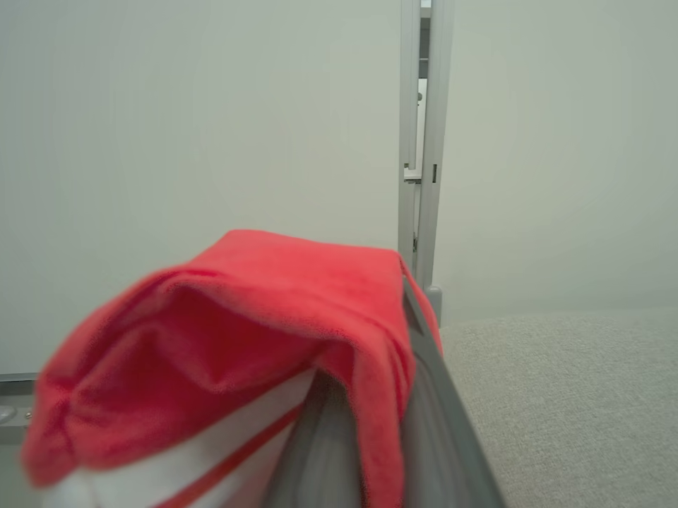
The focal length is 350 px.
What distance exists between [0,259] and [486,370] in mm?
876

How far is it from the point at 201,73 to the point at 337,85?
22.3 cm

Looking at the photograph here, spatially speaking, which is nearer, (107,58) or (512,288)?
(107,58)

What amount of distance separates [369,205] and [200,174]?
31.2cm

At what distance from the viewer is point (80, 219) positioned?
666 millimetres

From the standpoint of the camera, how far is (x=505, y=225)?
68.8cm

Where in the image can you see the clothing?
(237, 318)

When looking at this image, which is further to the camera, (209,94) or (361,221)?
(361,221)

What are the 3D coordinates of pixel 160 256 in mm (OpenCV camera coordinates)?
(-343, 5, 697)

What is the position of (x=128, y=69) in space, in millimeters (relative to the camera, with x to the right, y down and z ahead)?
(-338, -297, 573)

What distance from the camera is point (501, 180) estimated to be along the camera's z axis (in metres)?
0.653

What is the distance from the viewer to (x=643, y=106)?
0.593 metres

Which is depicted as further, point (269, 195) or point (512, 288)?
point (512, 288)

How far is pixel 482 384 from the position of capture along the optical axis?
331 millimetres

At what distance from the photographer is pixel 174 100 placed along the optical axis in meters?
0.593

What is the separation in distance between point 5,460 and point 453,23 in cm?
115.5

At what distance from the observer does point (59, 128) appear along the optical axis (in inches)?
23.79

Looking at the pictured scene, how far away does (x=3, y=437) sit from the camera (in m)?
0.729
